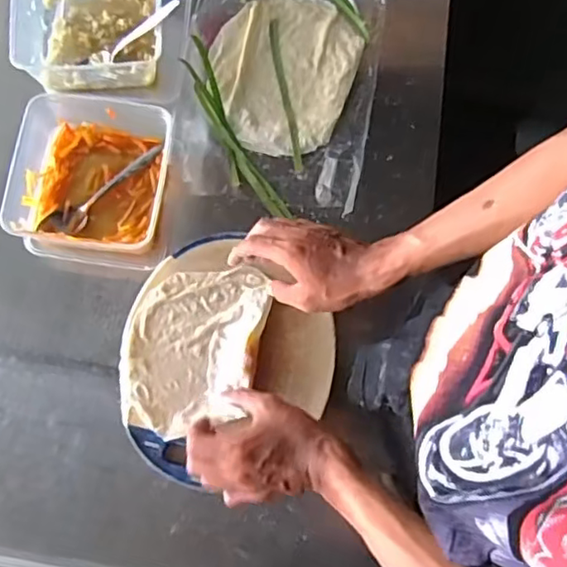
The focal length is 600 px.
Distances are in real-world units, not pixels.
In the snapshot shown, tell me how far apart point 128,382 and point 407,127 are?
17.19 inches

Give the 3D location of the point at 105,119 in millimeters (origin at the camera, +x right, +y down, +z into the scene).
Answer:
(-208, -191, 680)

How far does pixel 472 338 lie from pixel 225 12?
1.775 ft

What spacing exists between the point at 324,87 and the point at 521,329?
0.445 m

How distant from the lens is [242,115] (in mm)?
714

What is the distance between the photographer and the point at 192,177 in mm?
690

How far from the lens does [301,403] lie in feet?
2.073

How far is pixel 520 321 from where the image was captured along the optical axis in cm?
38.8

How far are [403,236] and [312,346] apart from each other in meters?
0.182

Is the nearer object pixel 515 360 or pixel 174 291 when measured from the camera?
pixel 515 360

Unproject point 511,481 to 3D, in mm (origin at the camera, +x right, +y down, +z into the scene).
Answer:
(122, 106, 344)

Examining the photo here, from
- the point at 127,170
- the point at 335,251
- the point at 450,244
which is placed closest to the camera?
the point at 450,244

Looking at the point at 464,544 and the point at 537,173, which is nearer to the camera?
the point at 464,544

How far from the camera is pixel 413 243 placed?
51.5 centimetres

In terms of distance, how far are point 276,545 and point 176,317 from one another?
0.826ft

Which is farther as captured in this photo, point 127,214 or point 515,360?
point 127,214

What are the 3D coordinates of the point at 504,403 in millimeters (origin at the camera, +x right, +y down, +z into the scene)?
(132, 71, 379)

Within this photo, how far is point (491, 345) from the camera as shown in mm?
407

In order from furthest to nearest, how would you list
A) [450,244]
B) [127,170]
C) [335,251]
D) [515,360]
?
[127,170] > [335,251] > [450,244] > [515,360]

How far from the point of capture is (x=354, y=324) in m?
0.663

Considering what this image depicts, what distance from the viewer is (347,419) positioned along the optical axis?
2.091 ft

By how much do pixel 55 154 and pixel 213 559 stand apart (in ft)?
1.554

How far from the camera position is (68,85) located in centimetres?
70.4
